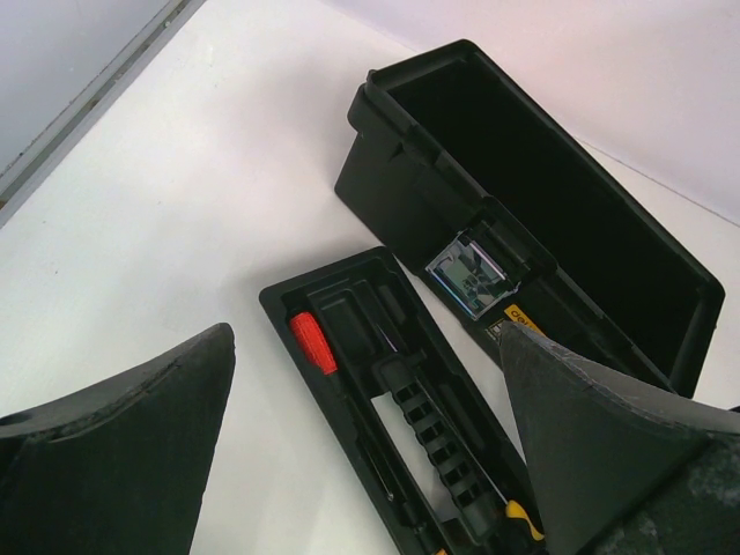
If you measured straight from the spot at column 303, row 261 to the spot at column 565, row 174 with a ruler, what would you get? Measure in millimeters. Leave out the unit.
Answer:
270
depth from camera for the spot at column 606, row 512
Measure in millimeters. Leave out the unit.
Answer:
84
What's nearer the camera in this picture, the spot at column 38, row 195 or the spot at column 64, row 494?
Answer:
spot at column 64, row 494
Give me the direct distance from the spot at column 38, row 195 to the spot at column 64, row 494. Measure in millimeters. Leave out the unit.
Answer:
386
